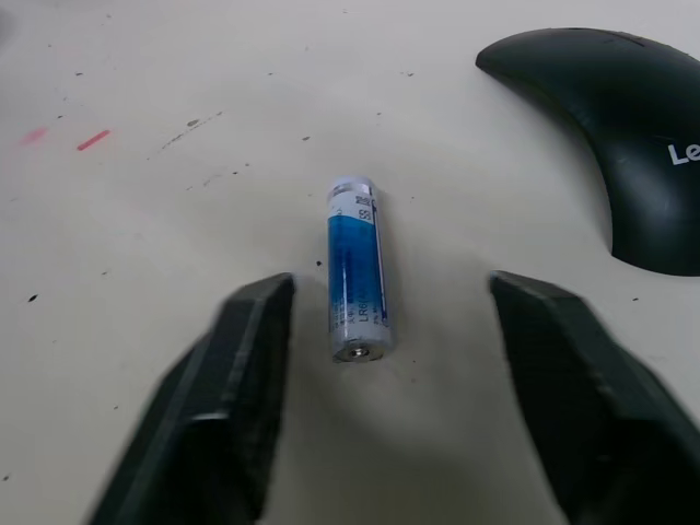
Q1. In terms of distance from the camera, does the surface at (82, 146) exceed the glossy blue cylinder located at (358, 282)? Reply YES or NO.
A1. YES

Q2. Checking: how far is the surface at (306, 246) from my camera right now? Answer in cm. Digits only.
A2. 11.9

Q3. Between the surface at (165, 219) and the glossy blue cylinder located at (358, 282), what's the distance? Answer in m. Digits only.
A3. 0.064

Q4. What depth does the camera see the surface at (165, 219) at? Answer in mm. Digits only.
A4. 126

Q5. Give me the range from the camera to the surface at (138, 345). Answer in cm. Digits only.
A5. 10.2

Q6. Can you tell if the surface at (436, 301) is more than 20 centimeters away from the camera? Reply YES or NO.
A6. NO

